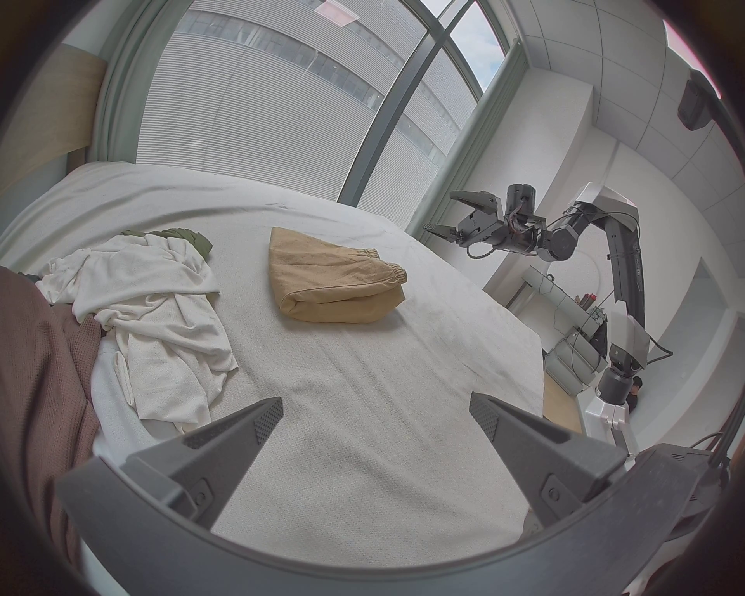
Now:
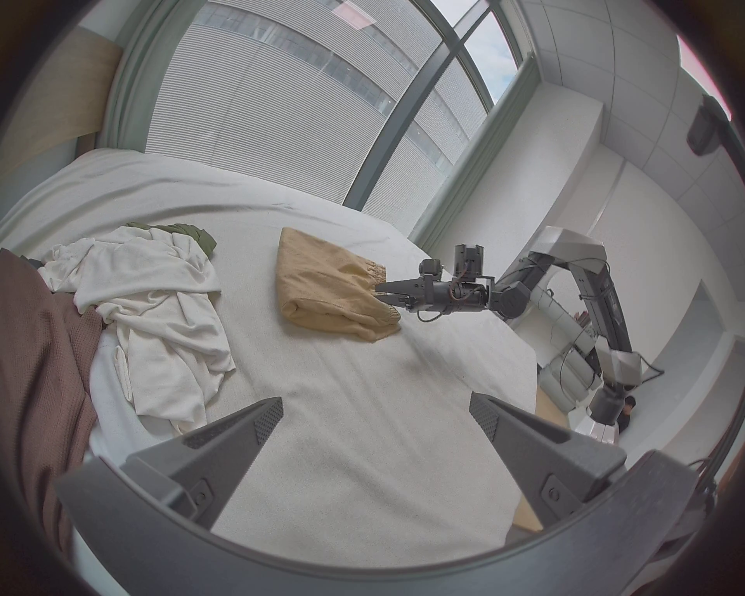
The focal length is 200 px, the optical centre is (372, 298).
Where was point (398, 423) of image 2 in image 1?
[407, 413]
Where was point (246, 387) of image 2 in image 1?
[250, 385]
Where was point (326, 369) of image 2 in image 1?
[330, 363]
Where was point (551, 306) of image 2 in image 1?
[552, 291]
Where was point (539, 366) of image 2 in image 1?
[544, 351]
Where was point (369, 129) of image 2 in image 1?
[358, 125]
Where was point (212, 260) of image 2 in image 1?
[209, 262]
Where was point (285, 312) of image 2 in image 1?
[284, 308]
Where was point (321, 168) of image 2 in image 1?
[313, 167]
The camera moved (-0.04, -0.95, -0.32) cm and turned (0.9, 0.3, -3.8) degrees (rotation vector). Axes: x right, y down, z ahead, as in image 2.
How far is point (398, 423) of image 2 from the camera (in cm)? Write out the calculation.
Match in image 1: (407, 413)
Lens distortion: too large to triangulate
Depth ≈ 23.4 cm
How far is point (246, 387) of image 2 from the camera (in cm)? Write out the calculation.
Match in image 1: (250, 385)
Lens distortion: too large to triangulate
Depth ≈ 17.6 cm
